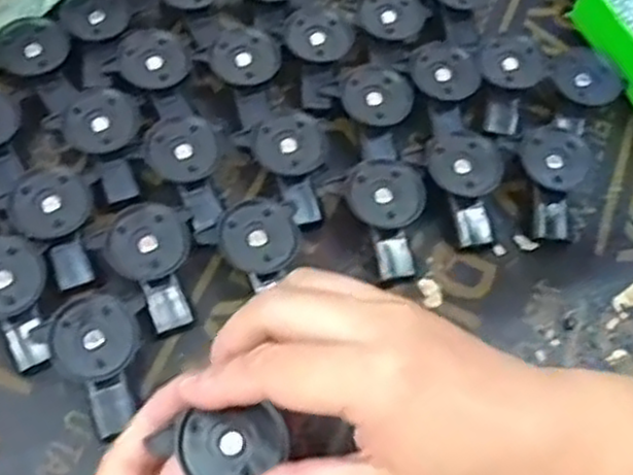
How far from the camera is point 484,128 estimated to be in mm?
473

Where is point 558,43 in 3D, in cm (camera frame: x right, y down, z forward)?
(16.4, -13.2, 51.9)

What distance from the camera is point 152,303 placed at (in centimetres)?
38.0

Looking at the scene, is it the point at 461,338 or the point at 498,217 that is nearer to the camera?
the point at 461,338

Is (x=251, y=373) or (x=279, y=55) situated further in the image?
(x=279, y=55)

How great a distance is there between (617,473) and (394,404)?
82mm

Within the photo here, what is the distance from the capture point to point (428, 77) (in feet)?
1.509

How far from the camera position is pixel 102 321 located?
1.179 ft

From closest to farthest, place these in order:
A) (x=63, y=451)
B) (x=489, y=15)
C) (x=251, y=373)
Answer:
(x=251, y=373), (x=63, y=451), (x=489, y=15)

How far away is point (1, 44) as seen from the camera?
0.423 meters

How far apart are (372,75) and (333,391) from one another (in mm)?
250

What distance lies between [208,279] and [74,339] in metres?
0.087

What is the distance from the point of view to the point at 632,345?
1.391 ft

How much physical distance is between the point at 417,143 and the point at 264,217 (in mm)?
123

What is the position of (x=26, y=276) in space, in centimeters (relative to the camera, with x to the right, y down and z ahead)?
(-14.7, 2.0, 36.4)

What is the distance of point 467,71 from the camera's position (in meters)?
0.464

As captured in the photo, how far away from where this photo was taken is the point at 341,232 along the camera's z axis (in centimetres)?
43.3

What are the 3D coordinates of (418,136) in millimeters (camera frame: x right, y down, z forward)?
(62, -63, 466)

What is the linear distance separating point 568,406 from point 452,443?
0.049m

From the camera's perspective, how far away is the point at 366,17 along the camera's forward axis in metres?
0.477

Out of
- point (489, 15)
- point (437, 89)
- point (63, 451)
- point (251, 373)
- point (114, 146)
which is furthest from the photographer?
point (489, 15)

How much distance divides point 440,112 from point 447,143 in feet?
0.106
